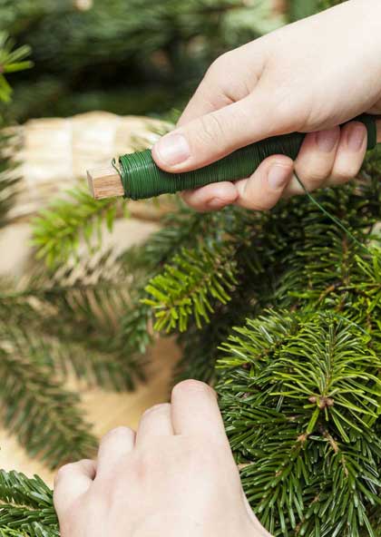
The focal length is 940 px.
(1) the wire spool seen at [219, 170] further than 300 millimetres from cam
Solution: yes
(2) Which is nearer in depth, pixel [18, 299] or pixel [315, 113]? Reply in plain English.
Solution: The nearer one is pixel [315, 113].
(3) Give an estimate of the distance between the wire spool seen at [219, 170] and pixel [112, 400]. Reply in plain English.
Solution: I get 180 millimetres.
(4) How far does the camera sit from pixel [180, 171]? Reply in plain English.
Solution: 422 millimetres or so.
